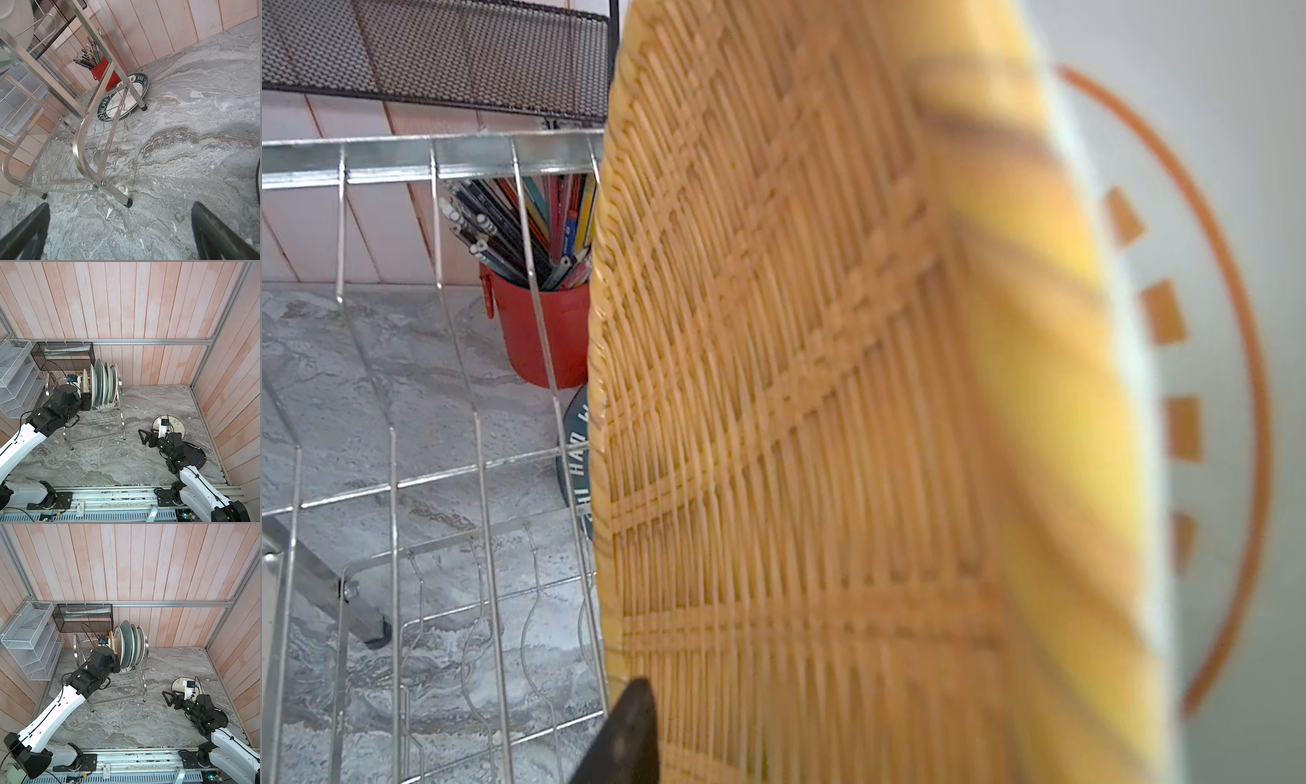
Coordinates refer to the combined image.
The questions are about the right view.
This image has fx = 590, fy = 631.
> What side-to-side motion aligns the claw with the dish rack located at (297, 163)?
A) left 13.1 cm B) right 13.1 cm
A)
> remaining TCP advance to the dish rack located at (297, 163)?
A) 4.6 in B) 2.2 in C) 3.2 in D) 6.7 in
A)
